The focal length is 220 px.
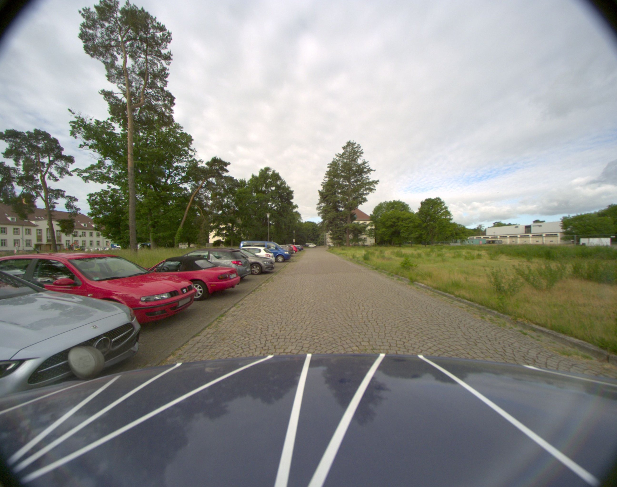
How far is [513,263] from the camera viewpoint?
14811mm

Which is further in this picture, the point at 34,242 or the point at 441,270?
the point at 34,242

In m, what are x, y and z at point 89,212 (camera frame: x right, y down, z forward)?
(-59.08, -9.00, 58.17)

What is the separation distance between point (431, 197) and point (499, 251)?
30.2 m

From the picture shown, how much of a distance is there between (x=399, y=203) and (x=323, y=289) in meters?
80.9

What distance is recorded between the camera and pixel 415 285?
8.43 metres

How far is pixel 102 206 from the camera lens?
58.2 meters

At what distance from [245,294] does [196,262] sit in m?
1.93

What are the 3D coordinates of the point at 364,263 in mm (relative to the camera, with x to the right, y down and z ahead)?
(4344, 1365, 17292)

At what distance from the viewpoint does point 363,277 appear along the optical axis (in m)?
11.0

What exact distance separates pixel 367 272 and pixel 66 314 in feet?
38.5

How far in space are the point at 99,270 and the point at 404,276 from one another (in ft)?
33.7

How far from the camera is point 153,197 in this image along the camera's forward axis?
130 feet

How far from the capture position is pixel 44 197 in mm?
36620

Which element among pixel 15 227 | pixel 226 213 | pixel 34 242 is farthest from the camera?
pixel 34 242

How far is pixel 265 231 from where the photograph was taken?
219 feet

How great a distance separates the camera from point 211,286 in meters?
6.11

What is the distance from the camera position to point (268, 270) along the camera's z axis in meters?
11.8

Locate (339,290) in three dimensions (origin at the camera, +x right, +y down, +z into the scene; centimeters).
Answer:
(106, 159, 774)

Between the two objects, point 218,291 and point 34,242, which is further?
point 34,242

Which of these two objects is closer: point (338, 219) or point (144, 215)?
point (144, 215)

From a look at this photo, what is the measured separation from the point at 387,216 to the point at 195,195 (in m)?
50.7

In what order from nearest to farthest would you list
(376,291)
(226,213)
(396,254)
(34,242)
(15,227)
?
(376,291), (396,254), (226,213), (15,227), (34,242)
